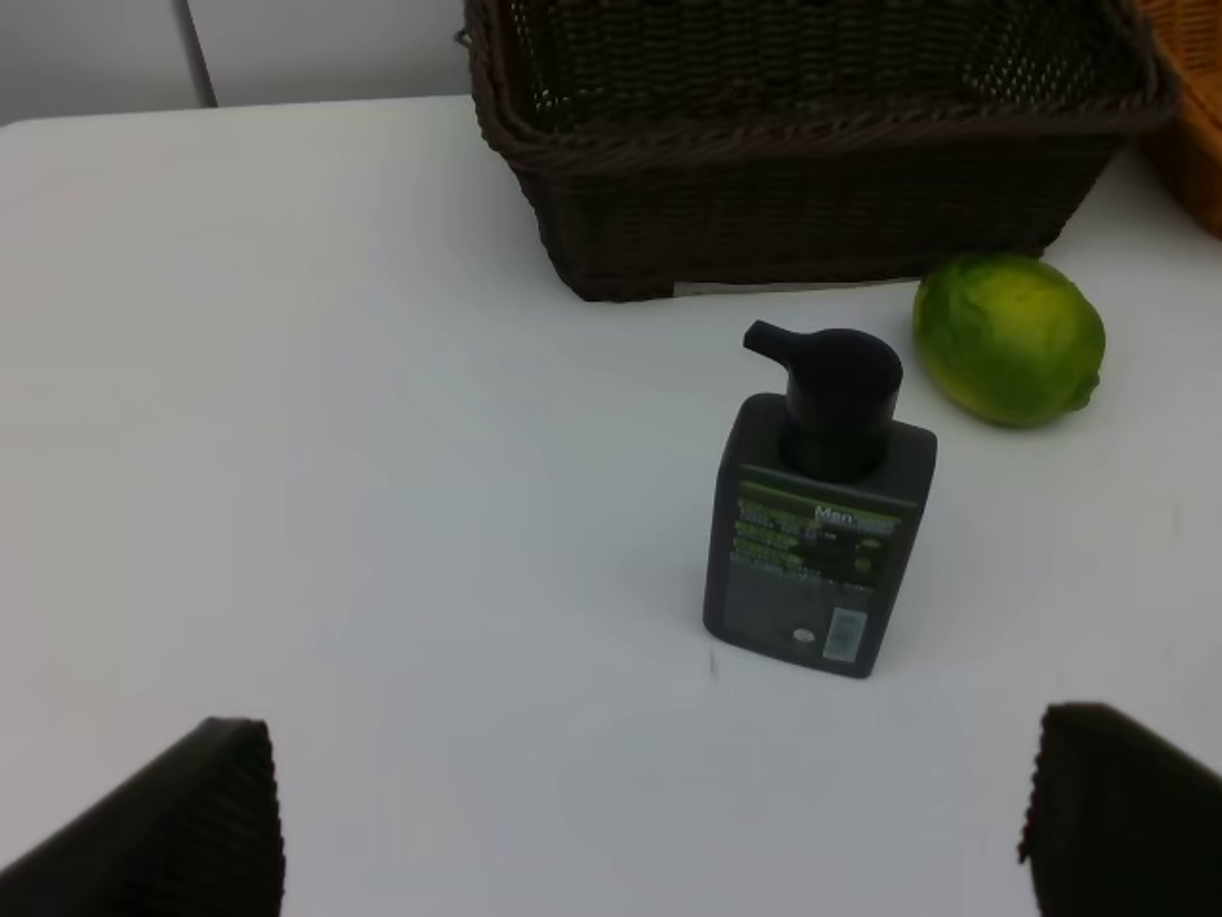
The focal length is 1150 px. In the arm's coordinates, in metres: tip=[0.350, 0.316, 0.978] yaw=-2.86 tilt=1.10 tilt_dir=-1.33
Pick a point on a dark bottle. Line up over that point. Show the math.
Dark bottle: pixel (825, 482)
Spot straight below the gripper: below the picture
Gap right in the picture ≈ 0.071 m
Gap up in the picture ≈ 0.162 m
Picture right, in the arm's axes = (cos(yaw), sin(yaw)) = (cos(-2.86), sin(-2.86)) = (-0.961, -0.278)
Picture up, in the arm's axes = (-sin(yaw), cos(yaw)) = (0.278, -0.961)
Move = gap right * picture right + gap up * picture up = 0.071 * (-0.961, -0.278) + 0.162 * (0.278, -0.961) = (-0.023, -0.175) m
Goal = tip + move = (0.350, 0.316) + (-0.023, -0.175) = (0.327, 0.141) m
Distance to move = sqrt((-0.023)^2 + (-0.175)^2) = 0.177 m
Lined up already (within 0.02 m)? 0.177 >= 0.02, so no
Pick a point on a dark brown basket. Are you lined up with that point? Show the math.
Dark brown basket: pixel (707, 142)
Spot straight below the gripper: below the picture
Gap right in the picture ≈ 0.045 m
Gap up in the picture ≈ 0.334 m
Picture right, in the arm's axes = (cos(yaw), sin(yaw)) = (cos(-2.86), sin(-2.86)) = (-0.961, -0.278)
Picture up, in the arm's axes = (-sin(yaw), cos(yaw)) = (0.278, -0.961)
Move = gap right * picture right + gap up * picture up = 0.045 * (-0.961, -0.278) + 0.334 * (0.278, -0.961) = (0.050, -0.333) m
Goal = tip + move = (0.350, 0.316) + (0.050, -0.333) = (0.400, -0.017) m
Distance to move = sqrt(0.050^2 + (-0.333)^2) = 0.337 m
Lined up (within 0.02 m)? 0.337 >= 0.02, so no
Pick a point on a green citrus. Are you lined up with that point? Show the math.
Green citrus: pixel (1012, 339)
Spot straight below the gripper: below the picture
Gap right in the picture ≈ 0.168 m
Gap up in the picture ≈ 0.276 m
Picture right, in the arm's axes = (cos(yaw), sin(yaw)) = (cos(-2.86), sin(-2.86)) = (-0.961, -0.278)
Picture up, in the arm's axes = (-sin(yaw), cos(yaw)) = (0.278, -0.961)
Move = gap right * picture right + gap up * picture up = 0.168 * (-0.961, -0.278) + 0.276 * (0.278, -0.961) = (-0.085, -0.312) m
Goal = tip + move = (0.350, 0.316) + (-0.085, -0.312) = (0.265, 0.004) m
Distance to move = sqrt((-0.085)^2 + (-0.312)^2) = 0.323 m
Lined up (within 0.02 m)? 0.323 >= 0.02, so no
